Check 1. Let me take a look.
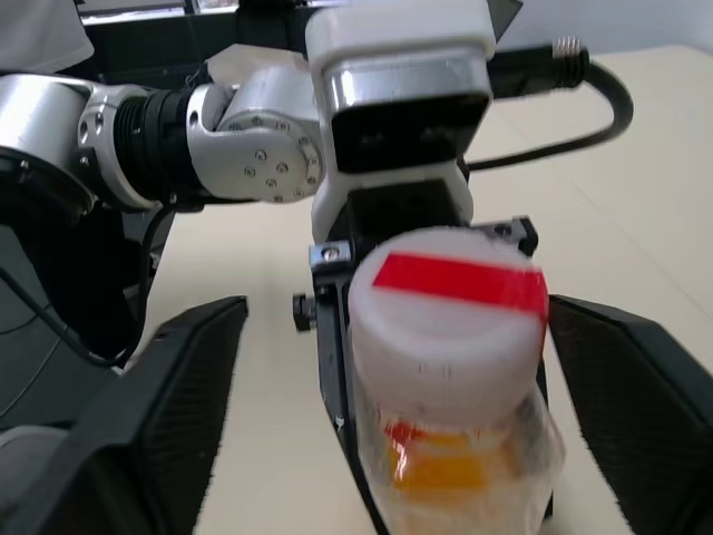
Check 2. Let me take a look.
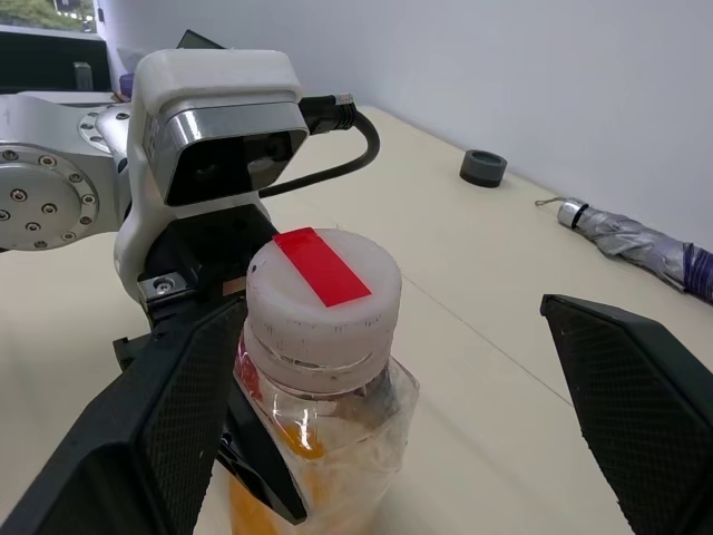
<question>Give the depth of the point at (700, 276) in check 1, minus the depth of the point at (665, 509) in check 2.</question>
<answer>0.25 m</answer>
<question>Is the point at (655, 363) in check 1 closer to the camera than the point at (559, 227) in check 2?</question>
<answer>yes</answer>
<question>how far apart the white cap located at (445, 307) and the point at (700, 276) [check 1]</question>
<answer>approximately 0.33 m</answer>
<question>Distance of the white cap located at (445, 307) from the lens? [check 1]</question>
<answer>approximately 0.09 m</answer>
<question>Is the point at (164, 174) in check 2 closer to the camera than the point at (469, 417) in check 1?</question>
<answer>no</answer>
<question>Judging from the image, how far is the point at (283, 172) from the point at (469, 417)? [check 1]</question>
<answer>approximately 0.16 m</answer>
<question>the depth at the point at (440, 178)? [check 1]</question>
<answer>approximately 0.14 m</answer>
